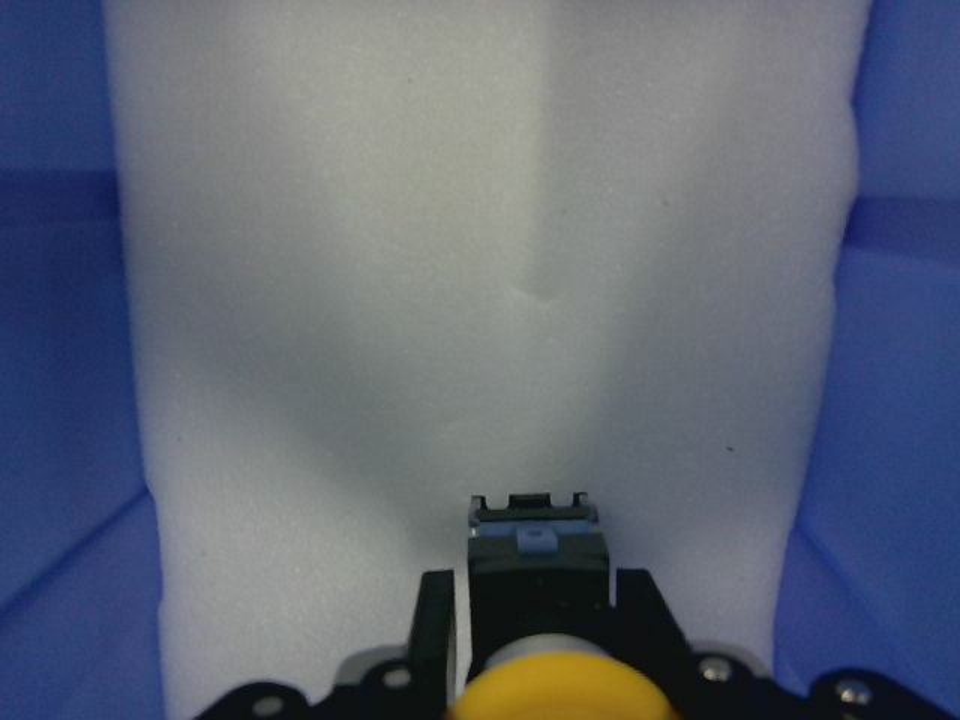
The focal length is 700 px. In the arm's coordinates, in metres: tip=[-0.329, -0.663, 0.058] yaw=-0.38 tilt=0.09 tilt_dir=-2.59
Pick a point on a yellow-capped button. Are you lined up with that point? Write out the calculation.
Yellow-capped button: pixel (551, 686)
Going straight down, the gripper lands at: (532, 555)
Error right in the image ≈ 0.002 m
Error up in the image ≈ 0.014 m (measured parallel to the ground, though from here the point appears below the landing spot)
Image right, in the arm's axes = (cos(yaw), sin(yaw)) = (cos(-0.38), sin(-0.38)) = (0.929, -0.371)
Image up, in the arm's axes = (-sin(yaw), cos(yaw)) = (0.371, 0.929)
Move = error right × image right + error up × image up = 0.002 × (0.929, -0.371) + 0.014 × (0.371, 0.929) = (0.007, 0.012) m
Target = tip + move = (-0.329, -0.663) + (0.007, 0.012) = (-0.322, -0.651) m
Distance to move = √(0.007² + 0.012²) = 0.014 m
Lined up (within 0.02 m)? 0.014 < 0.02, so yes
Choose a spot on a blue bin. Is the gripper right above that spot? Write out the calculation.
Blue bin: pixel (872, 578)
Going straight down, the gripper lands at: (532, 555)
Error right in the image ≈ 0.072 m
Error up in the image ≈ 0.011 m (measured parallel to the ground, though from here the point appears below the landing spot)
Image right, in the arm's axes = (cos(yaw), sin(yaw)) = (cos(-0.38), sin(-0.38)) = (0.929, -0.371)
Image up, in the arm's axes = (-sin(yaw), cos(yaw)) = (0.371, 0.929)
Move = error right × image right + error up × image up = 0.072 × (0.929, -0.371) + 0.011 × (0.371, 0.929) = (0.071, -0.016) m
Target = tip + move = (-0.329, -0.663) + (0.071, -0.016) = (-0.258, -0.679) m
Distance to move = √(0.071² + (-0.016)²) = 0.073 m
Lined up (within 0.02 m)? 0.073 ≥ 0.02, so no
